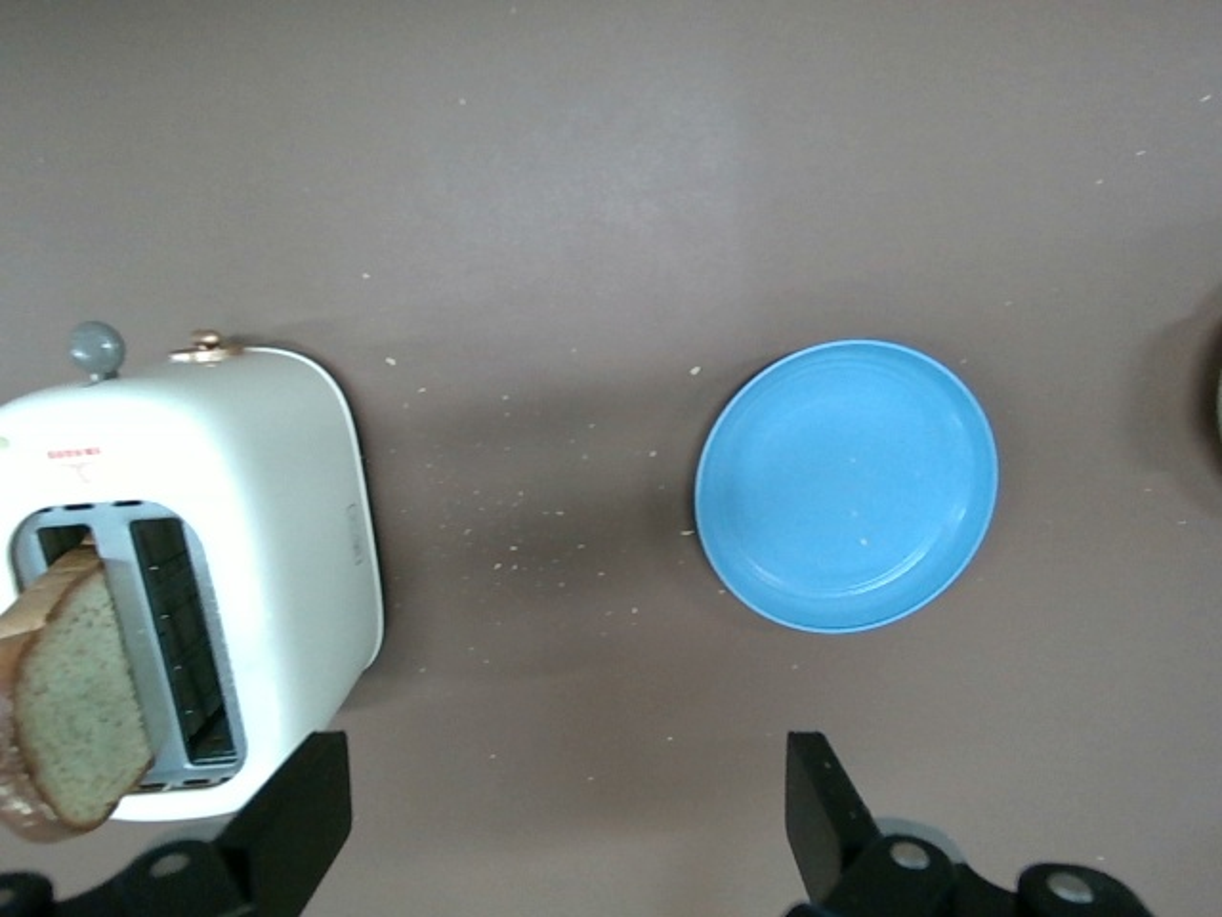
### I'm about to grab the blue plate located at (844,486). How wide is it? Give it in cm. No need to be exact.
20 centimeters

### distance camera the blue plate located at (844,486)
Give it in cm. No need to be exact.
50 centimeters

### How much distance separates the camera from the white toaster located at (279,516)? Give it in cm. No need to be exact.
37 centimeters

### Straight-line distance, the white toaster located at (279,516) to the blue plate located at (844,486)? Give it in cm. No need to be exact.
35 centimeters

